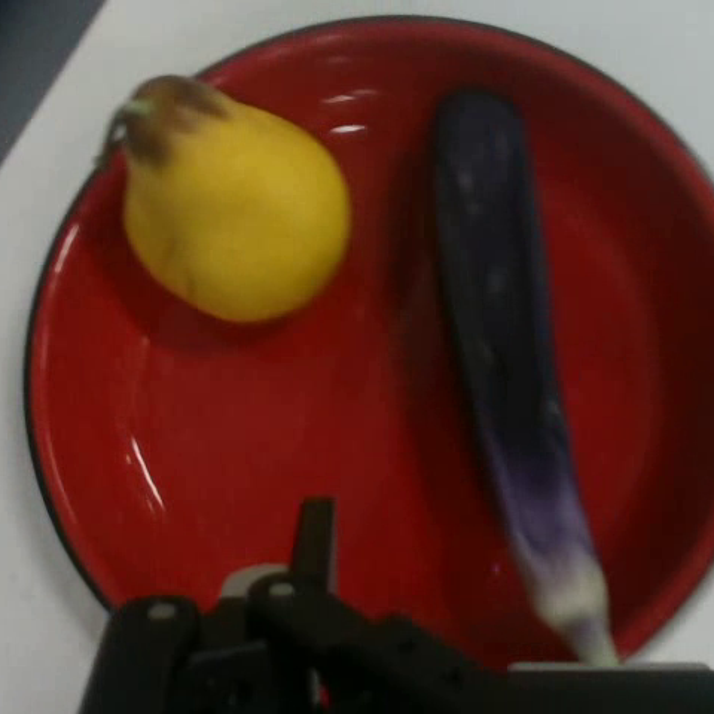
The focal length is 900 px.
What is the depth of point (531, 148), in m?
0.34
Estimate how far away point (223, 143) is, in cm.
27.8
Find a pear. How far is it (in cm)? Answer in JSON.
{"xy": [237, 210], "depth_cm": 28.1}
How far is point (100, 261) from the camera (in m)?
0.33
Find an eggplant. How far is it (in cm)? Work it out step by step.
Position in the image: (506, 319)
Endpoints: (462, 89), (558, 634)
Size in the image = √((558 - 462)² + (634 - 89)²) = 553 px
Physical size ≈ 19.4 cm
Depth = focal length · physical size / size in the image = 900 · 19.4 / 553 = 31.6 cm
